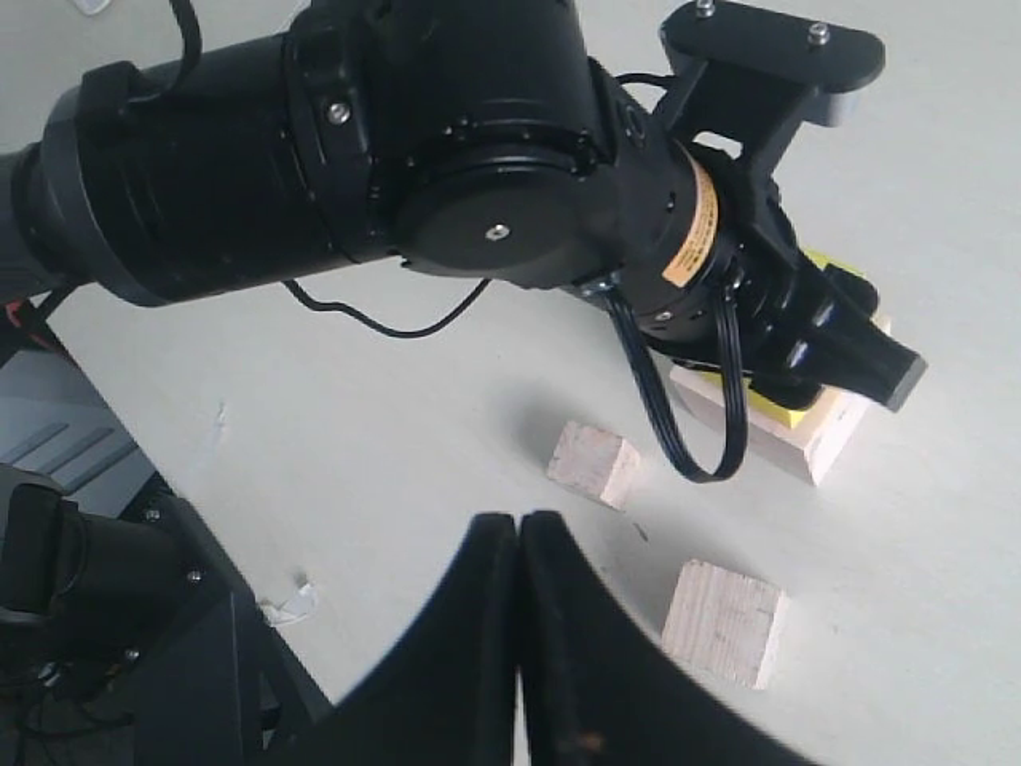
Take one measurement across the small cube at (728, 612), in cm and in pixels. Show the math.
Actual span ≈ 4.9 cm
Edges: (711, 671), (740, 575)
Apparent span = sqrt((740 - 711)^2 + (671 - 575)^2) = 100 px
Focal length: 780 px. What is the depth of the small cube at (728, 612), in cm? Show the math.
Distance from the camera = focal length * actual span / apparent span = 780 * 4.9 / 100 = 38.2 cm
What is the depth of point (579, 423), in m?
0.487
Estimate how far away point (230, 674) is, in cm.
56.0
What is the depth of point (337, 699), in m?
0.532
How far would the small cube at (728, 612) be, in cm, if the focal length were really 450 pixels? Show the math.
Distance from the camera = focal length * actual span / apparent span = 450 * 4.9 / 100 = 22.1 cm
